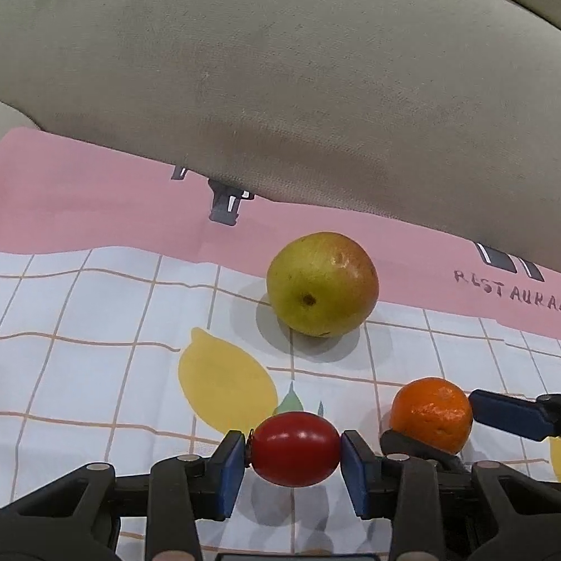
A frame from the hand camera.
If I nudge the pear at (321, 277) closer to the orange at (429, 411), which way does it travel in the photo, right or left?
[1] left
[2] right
2
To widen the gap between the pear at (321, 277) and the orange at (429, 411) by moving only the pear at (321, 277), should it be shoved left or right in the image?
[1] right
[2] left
2
